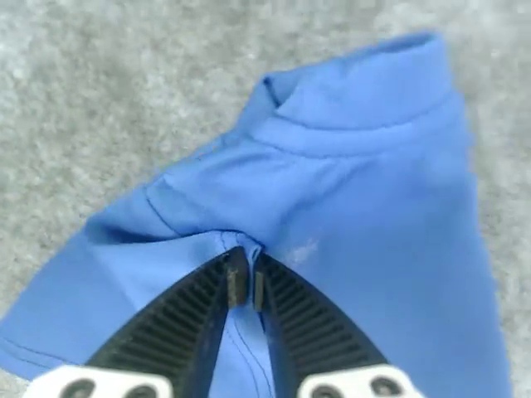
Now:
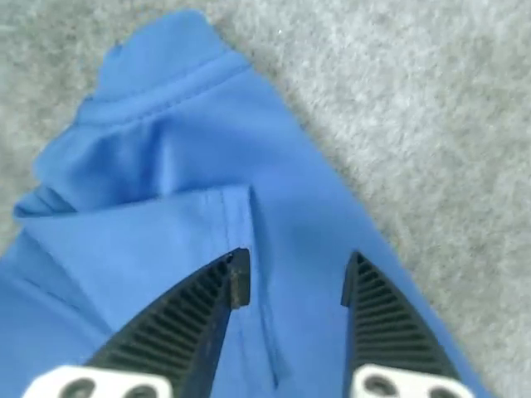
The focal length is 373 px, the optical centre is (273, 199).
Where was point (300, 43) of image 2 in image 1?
[504, 73]
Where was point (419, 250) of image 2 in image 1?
[519, 309]
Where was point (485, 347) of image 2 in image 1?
out of view
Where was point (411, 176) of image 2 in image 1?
out of view
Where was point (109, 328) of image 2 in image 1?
hidden
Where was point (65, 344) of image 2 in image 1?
hidden
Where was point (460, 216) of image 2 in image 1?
out of view
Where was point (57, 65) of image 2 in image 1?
[228, 25]
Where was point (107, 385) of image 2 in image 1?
on the gripper
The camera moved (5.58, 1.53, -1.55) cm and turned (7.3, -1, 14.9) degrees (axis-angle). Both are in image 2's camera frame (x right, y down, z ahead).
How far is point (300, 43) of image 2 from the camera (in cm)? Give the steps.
Same point in image 1: (504, 73)
Lens distortion: small
With the camera's turn undone = (504, 73) rotated by (-7.3, 1, -14.9) degrees = (470, 69)
Parallax in x = 470 - 300 = 170 px
Pixels from centre = 470 - 273 = 197 px
Depth = (focal length × move right - pixels from centre × move ahead) / parallax = (373 × 5.58 - 197 × (-1.55)) / 170 = (2081.34 - (-305.35)) / 170 = 2386.69 / 170 = 14.0 cm
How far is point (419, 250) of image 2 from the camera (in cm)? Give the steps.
Same point in image 1: (519, 309)
Lens distortion: small
With the camera's turn undone = (519, 309) rotated by (-7.3, 1, -14.9) degrees = (565, 291)
Parallax in x = 565 - 419 = 146 px
Pixels from centre = 565 - 273 = 292 px
Depth = (focal length × move right - pixels from centre × move ahead) / parallax = (373 × 5.58 - 292 × (-1.55)) / 146 = (2081.34 - (-452.6)) / 146 = 2533.94 / 146 = 17.4 cm
